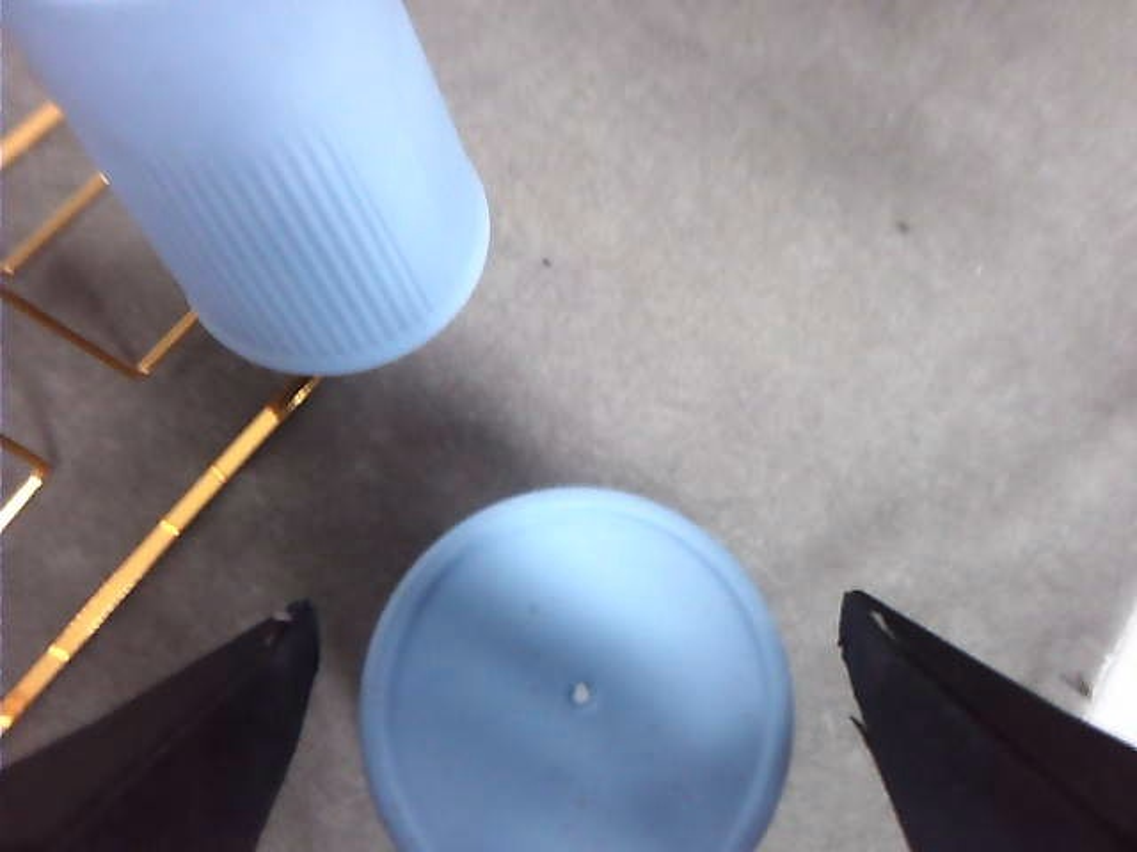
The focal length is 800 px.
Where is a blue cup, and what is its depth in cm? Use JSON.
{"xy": [274, 137], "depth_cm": 14.2}
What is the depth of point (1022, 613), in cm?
24.8
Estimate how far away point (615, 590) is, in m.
0.11
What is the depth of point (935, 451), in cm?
26.3
